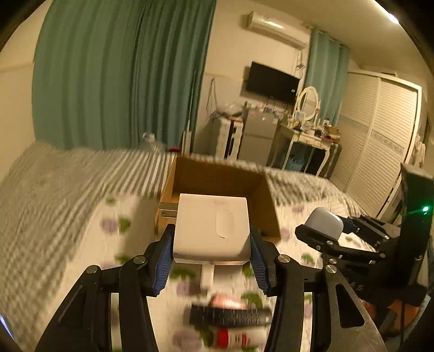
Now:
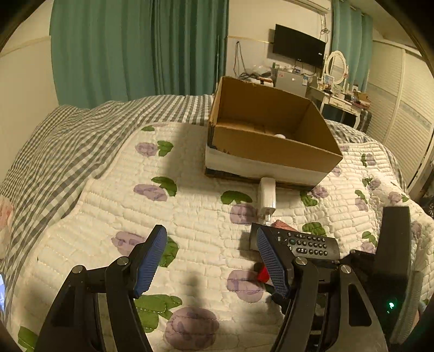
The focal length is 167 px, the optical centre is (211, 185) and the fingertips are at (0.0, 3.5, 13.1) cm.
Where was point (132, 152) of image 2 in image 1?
[97, 228]
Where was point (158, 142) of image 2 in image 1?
[118, 218]
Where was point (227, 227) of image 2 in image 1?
[173, 300]
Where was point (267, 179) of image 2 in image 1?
[206, 264]
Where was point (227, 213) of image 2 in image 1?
[174, 288]
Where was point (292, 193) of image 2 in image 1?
[234, 266]
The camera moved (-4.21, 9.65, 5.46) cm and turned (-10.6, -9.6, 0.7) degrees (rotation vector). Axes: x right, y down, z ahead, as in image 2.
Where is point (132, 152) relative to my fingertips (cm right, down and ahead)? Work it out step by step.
In image 1: (97, 228)
Lens distortion: too large to triangulate
Depth by eye ≈ 27.7 cm
Right of the camera ≈ -14.3 cm
Down from the camera ≈ -6.1 cm
Offset = (right, down, depth) − fingertips = (-14.3, -6.1, 27.7) − (0.0, 3.5, 13.1) = (-14.3, -9.6, 14.6) cm
Would closing now pinch that exact spot? no
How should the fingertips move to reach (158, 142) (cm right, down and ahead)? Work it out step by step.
In image 1: (118, 218)
Lens distortion: too large to triangulate
Depth by eye ≈ 30.8 cm
Right of the camera ≈ -10.4 cm
Down from the camera ≈ -8.3 cm
Offset = (right, down, depth) − fingertips = (-10.4, -8.3, 30.8) − (0.0, 3.5, 13.1) = (-10.4, -11.8, 17.7) cm
Would closing now pinch that exact spot? no
